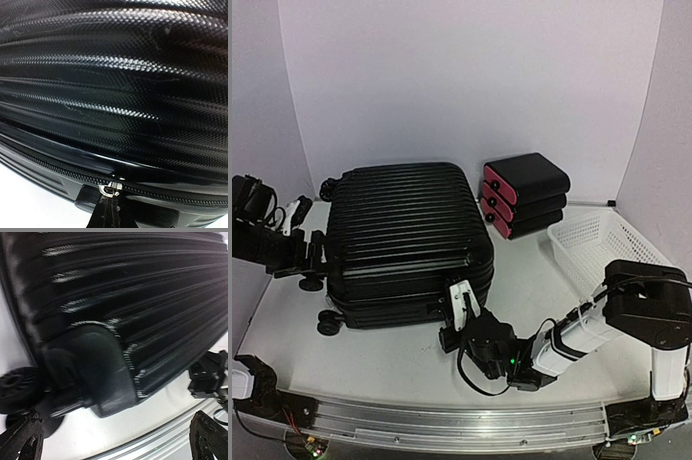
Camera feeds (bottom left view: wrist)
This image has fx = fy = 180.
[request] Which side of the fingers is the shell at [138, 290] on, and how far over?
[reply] 1.6 centimetres right.
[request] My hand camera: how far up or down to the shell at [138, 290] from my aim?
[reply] 6.1 centimetres up.
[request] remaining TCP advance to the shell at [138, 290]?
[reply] 7.1 centimetres.
